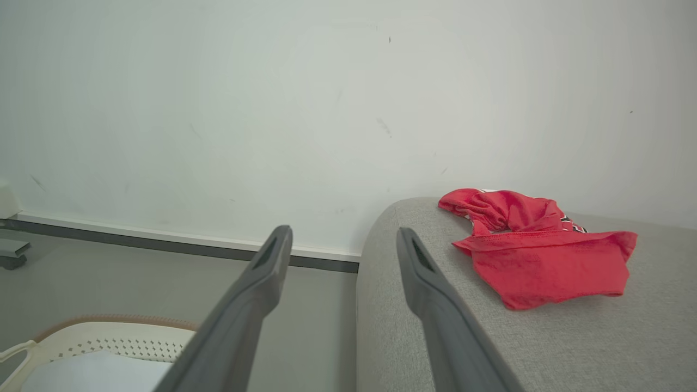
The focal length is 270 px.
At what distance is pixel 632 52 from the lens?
0.478 m

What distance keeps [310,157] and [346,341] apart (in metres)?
0.431

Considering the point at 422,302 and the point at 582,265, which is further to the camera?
the point at 582,265

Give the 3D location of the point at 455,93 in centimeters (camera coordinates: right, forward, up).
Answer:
(22.1, 53.7, 25.4)

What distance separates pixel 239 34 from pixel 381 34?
271 millimetres

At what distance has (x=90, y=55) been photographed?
514 mm

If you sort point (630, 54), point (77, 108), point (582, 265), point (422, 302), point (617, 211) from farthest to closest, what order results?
point (617, 211), point (77, 108), point (630, 54), point (582, 265), point (422, 302)

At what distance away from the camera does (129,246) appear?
757mm

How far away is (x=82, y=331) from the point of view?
404mm

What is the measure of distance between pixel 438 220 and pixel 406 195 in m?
0.246

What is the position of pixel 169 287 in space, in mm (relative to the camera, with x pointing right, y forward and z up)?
(-451, 660, -179)

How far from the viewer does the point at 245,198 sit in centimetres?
67.7

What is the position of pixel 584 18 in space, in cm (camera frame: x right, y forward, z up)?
(44.3, 45.9, 37.1)

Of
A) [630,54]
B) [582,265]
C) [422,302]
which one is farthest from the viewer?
[630,54]

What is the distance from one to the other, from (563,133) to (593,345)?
0.519 m

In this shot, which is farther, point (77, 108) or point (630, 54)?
point (77, 108)

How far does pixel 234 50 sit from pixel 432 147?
45.4 centimetres

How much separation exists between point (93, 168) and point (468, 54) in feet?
2.972

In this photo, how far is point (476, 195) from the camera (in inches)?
15.34

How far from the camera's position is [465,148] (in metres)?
0.595

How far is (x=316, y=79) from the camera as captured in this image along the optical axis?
20.96 inches

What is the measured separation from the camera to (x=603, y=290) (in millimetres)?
235

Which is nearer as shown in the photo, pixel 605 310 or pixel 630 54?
pixel 605 310
